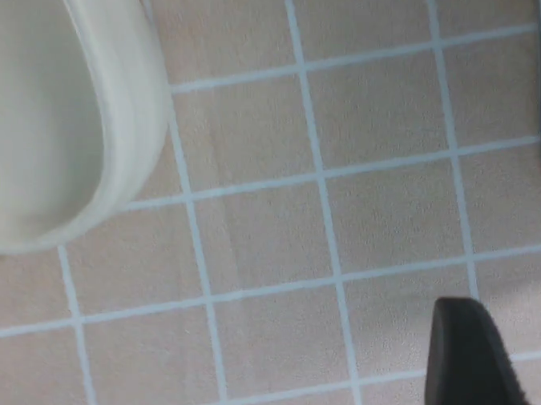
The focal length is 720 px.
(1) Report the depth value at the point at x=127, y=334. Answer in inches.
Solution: 10.5 inches
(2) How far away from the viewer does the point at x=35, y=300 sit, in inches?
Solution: 10.5 inches
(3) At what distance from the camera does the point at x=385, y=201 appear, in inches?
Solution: 10.0 inches
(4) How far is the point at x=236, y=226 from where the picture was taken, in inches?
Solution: 10.2 inches
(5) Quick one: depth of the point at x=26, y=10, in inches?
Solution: 9.0 inches
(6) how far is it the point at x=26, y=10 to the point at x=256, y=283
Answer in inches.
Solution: 4.7 inches
